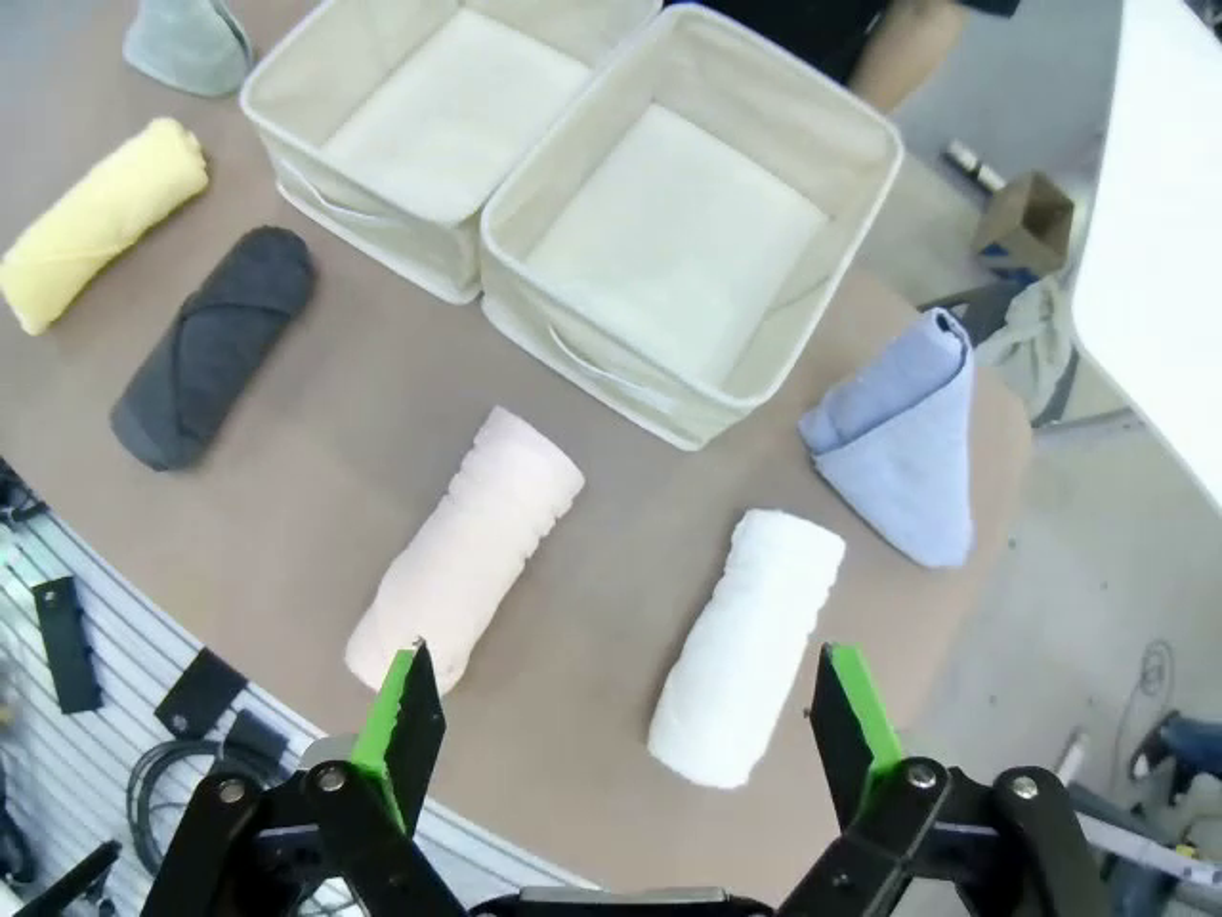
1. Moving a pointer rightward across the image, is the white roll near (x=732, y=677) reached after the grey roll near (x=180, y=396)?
Yes
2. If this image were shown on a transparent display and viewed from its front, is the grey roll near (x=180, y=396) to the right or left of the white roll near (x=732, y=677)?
Left
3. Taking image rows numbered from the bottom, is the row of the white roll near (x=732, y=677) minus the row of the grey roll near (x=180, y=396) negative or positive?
Negative
